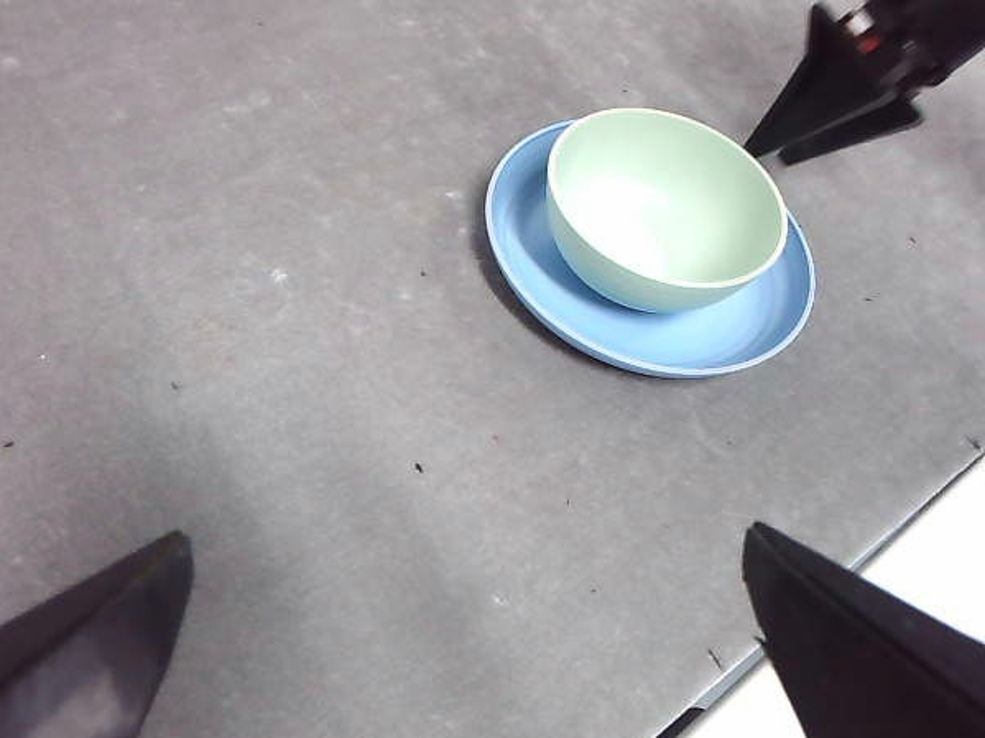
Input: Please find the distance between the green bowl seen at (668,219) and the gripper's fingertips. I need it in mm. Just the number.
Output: 405
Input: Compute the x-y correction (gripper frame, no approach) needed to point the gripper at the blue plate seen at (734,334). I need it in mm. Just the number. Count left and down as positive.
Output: -151, 62
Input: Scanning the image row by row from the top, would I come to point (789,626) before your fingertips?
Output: no
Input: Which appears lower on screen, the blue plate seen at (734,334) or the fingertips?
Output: the fingertips
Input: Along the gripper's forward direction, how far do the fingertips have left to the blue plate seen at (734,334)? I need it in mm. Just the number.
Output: 308
